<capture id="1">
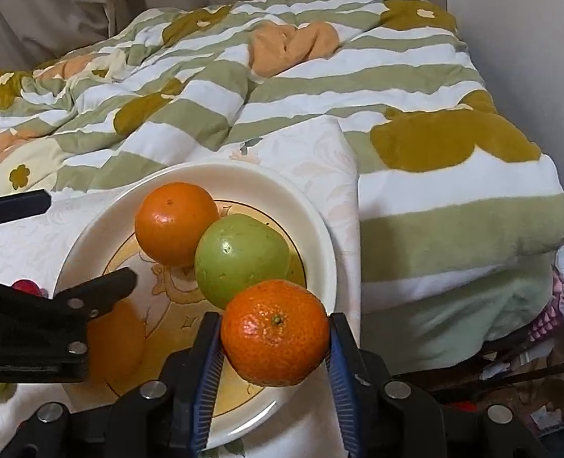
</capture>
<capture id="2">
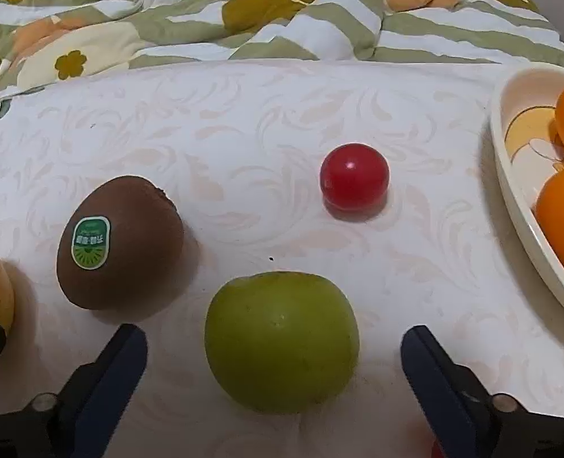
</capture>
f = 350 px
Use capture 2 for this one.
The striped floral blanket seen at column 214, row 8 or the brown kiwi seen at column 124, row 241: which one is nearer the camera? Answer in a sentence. The brown kiwi sits closer.
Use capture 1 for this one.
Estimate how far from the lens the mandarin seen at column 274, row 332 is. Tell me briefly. Looks like 3.9 inches.
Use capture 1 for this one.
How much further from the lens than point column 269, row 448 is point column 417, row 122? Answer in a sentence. Point column 417, row 122 sits 10.0 inches further back.
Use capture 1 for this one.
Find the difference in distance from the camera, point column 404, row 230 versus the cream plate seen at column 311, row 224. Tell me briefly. Approximately 6.6 inches.
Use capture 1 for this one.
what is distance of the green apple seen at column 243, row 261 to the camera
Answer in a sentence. It's 7.1 inches away.
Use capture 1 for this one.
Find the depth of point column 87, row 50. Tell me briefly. 40.4 inches.
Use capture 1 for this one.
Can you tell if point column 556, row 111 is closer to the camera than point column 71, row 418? Nope
